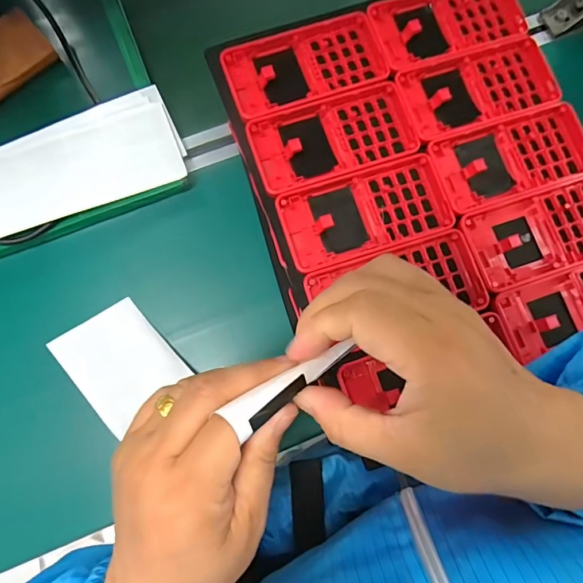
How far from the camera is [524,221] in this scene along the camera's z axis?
331 millimetres

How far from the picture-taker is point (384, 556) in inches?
7.49

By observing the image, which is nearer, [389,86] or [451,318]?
[451,318]

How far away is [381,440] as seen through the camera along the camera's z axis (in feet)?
0.576

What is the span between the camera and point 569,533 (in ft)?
0.590

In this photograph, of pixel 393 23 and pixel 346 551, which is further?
pixel 393 23

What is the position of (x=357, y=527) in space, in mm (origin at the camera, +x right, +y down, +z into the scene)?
(33, 118, 215)

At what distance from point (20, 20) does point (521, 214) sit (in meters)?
0.516

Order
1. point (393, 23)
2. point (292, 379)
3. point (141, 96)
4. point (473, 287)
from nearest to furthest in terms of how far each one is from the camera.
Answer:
point (292, 379), point (473, 287), point (393, 23), point (141, 96)

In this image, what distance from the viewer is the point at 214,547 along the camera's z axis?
0.173 meters

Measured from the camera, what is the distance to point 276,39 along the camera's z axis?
0.341 meters

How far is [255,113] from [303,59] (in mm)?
66

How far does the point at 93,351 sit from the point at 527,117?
1.366 ft

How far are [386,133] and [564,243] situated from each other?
15.8cm

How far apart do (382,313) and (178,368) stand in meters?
0.290

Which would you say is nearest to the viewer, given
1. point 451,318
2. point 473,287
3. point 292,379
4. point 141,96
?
point 451,318

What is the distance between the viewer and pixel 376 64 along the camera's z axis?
34.5 cm

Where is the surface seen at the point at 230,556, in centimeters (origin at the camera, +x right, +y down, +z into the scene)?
(-2.5, 11.0, 17.8)

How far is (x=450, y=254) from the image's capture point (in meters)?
0.320

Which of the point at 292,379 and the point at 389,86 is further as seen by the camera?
the point at 389,86

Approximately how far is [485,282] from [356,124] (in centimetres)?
15.5

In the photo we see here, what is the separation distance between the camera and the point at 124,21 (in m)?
0.478

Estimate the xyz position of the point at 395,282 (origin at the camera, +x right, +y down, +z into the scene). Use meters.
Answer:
(0.045, -0.004, 0.187)
